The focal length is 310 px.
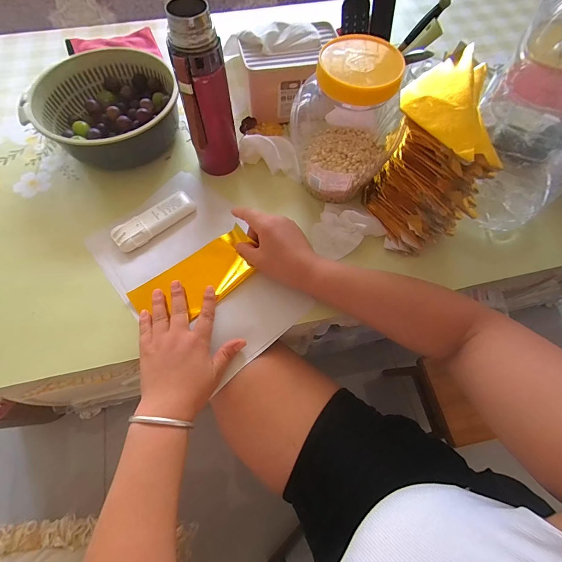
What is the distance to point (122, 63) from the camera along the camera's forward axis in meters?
0.55

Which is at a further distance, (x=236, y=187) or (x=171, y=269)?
(x=236, y=187)

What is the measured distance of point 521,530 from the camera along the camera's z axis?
217 mm

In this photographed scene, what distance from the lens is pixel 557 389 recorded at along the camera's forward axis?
236 mm

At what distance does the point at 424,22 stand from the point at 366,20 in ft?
0.32

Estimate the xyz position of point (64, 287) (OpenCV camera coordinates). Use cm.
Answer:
(-30.9, 1.0, 43.9)

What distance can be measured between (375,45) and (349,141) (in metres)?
0.14

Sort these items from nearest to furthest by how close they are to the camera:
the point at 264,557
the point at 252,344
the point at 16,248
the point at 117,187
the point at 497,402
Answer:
the point at 497,402, the point at 252,344, the point at 16,248, the point at 117,187, the point at 264,557

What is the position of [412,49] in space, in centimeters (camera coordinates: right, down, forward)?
(19.6, -34.5, 45.8)

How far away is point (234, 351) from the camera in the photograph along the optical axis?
0.38m

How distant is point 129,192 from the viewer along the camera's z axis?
0.52 meters

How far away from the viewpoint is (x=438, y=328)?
34.8 cm

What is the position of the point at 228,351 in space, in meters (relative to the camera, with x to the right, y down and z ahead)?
(-0.065, 0.087, 0.379)

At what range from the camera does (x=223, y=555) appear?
2.540 feet

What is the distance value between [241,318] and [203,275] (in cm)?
8.3

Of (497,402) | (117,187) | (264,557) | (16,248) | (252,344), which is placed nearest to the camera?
(497,402)

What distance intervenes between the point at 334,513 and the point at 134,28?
102.7 centimetres

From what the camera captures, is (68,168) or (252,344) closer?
(252,344)

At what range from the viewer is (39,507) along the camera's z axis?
27.10 inches

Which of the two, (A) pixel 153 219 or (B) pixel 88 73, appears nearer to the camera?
(A) pixel 153 219

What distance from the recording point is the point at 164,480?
0.28m

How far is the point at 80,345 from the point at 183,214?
9.08 inches

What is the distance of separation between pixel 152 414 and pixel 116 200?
1.180ft
